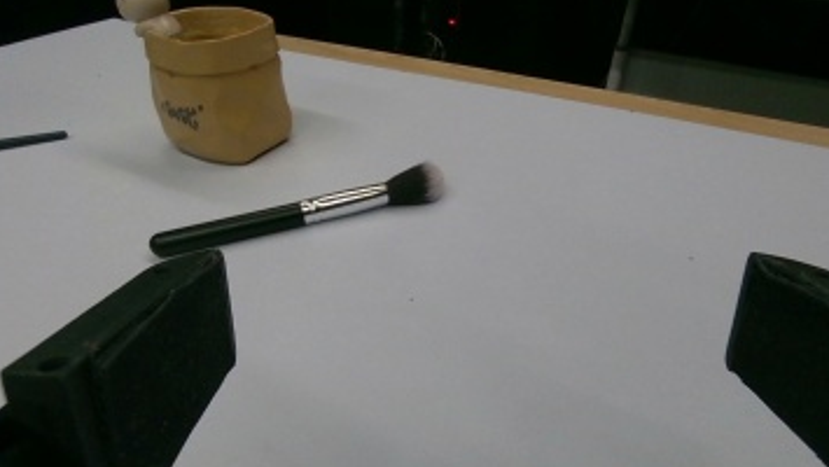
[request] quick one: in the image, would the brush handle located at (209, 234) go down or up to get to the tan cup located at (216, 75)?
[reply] up
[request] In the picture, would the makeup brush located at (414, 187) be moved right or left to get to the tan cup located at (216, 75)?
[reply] left
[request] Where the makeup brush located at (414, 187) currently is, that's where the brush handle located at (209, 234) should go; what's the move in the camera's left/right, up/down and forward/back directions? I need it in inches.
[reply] right 3.9, up 1.0 and forward 1.0
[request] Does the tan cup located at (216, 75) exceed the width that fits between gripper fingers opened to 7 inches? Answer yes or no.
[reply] No
